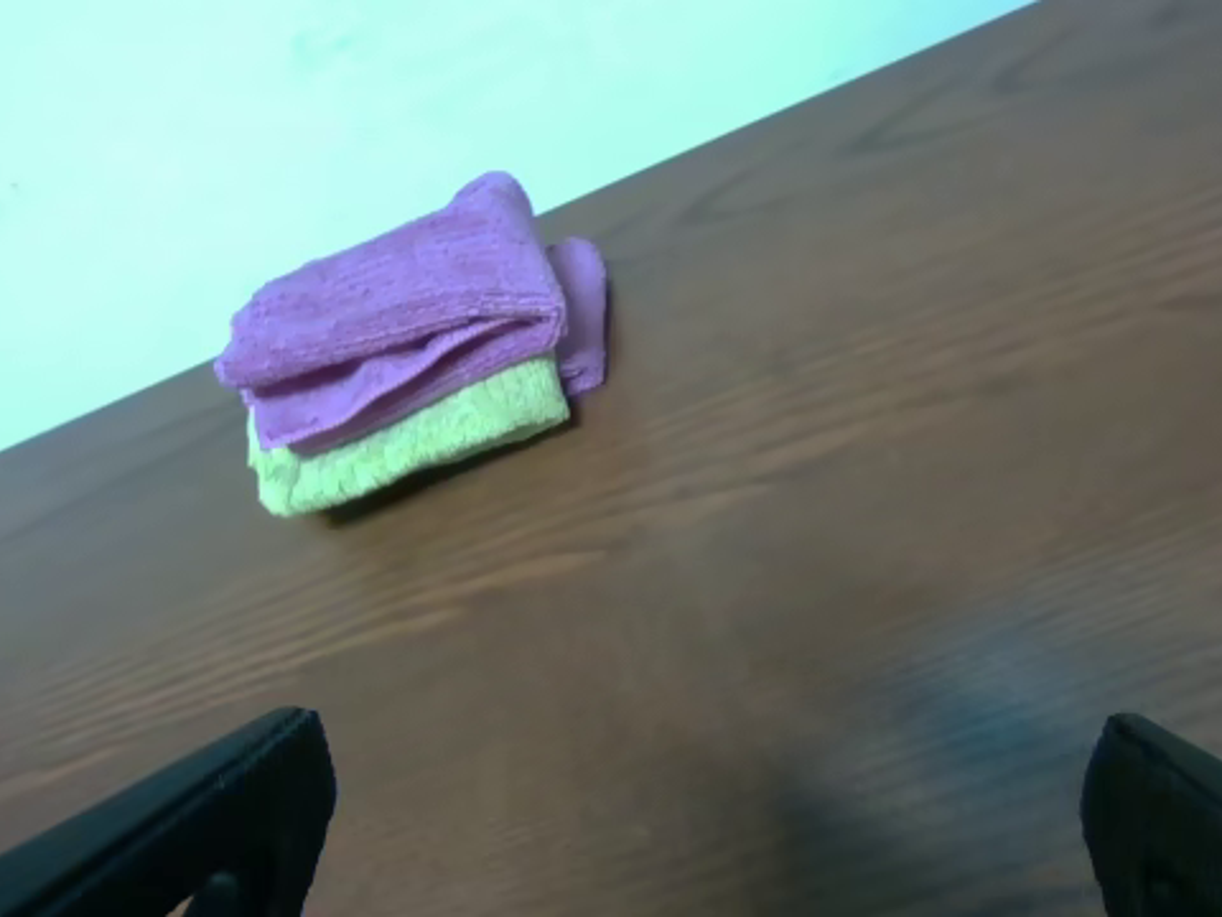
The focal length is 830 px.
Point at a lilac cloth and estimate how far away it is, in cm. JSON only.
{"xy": [428, 306], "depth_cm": 35.9}
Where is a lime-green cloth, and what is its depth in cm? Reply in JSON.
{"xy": [507, 406], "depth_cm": 37.4}
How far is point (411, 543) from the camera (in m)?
0.374
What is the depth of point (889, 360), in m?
0.353
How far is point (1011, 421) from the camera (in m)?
0.306
